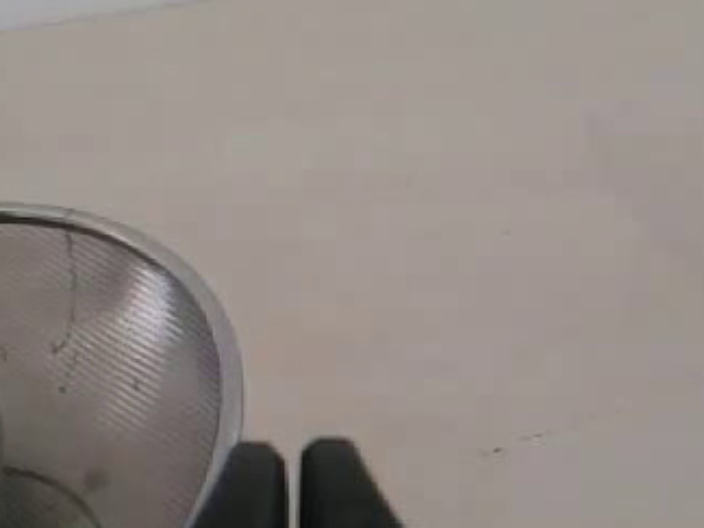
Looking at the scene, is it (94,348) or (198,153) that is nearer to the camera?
(94,348)

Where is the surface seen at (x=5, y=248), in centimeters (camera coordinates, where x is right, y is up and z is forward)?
(-11.9, 0.5, 36.4)

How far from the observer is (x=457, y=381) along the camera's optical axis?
14.68 inches

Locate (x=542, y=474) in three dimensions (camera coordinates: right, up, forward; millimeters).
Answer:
(58, -65, 336)

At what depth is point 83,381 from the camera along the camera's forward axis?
0.362 metres

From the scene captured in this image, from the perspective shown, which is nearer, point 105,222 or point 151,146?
point 105,222

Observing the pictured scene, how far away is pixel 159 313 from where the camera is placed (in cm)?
33.8

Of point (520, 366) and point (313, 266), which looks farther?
point (313, 266)

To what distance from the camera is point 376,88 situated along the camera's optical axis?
0.549 m

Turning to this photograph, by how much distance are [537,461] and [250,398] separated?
0.102 meters

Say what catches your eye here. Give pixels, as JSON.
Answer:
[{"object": "mesh bowl", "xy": [131, 342]}]

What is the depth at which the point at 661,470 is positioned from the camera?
0.331 metres

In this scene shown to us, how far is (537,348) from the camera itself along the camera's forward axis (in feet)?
1.247

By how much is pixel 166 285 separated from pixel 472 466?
0.112m

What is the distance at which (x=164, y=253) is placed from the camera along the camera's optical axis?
1.110 ft

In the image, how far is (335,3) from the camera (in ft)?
2.097

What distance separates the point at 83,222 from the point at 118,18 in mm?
351

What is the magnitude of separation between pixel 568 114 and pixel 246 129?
0.513ft
